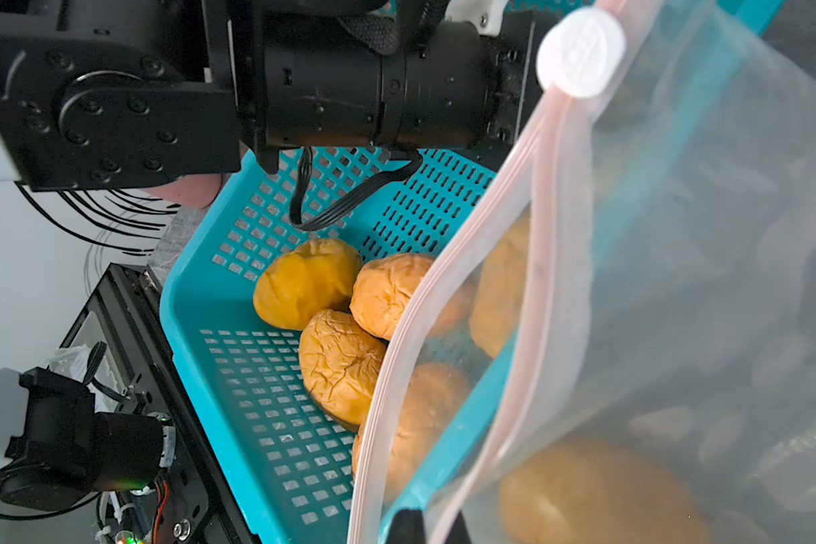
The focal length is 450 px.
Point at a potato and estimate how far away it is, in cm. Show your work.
Position in the image: (307, 280)
Endpoints: (254, 309), (361, 258)
Span in the image = sqrt((361 - 254)**2 + (309 - 258)**2) = 119 px
True span ~ 8.7 cm
Distance = focal length * true span / span in the image = 450 * 8.7 / 119 = 32.9 cm
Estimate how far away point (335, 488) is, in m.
0.26
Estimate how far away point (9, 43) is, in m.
0.12
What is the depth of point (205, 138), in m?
0.16
